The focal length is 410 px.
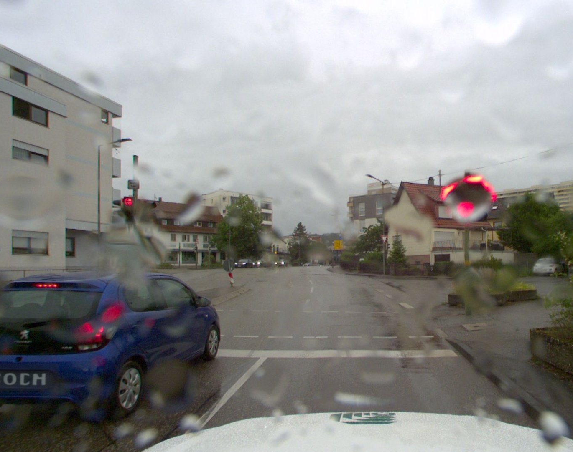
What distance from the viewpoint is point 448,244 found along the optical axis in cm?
3605

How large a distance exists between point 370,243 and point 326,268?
21160mm

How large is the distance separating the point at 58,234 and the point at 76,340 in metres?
31.5

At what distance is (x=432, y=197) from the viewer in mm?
37545

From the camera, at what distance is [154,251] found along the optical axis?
79.9 meters

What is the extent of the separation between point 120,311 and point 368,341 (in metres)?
4.51

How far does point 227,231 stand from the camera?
261 ft

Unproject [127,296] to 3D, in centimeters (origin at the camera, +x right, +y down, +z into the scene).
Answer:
(-152, 70, 432)

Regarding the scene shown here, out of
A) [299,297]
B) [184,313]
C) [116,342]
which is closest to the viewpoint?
[116,342]

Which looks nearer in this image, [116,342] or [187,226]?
[116,342]

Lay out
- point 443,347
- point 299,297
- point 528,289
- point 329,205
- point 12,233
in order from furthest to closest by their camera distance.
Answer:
point 329,205, point 12,233, point 299,297, point 528,289, point 443,347

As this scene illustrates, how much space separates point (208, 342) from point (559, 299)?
202 inches

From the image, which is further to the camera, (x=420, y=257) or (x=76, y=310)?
(x=420, y=257)

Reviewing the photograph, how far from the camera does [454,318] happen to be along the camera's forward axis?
8988mm

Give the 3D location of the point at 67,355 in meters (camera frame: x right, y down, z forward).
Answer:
(-1.95, 1.19, 4.04)

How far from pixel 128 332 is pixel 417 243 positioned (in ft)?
119

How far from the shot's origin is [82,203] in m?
36.8

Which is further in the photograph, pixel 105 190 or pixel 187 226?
pixel 187 226

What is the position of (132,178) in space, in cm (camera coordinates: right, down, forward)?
(-380, -114, 1139)

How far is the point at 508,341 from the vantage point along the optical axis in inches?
233

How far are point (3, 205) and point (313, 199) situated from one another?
44047 mm

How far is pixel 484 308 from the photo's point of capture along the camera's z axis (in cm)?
1023

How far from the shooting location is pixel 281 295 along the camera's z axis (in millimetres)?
16615
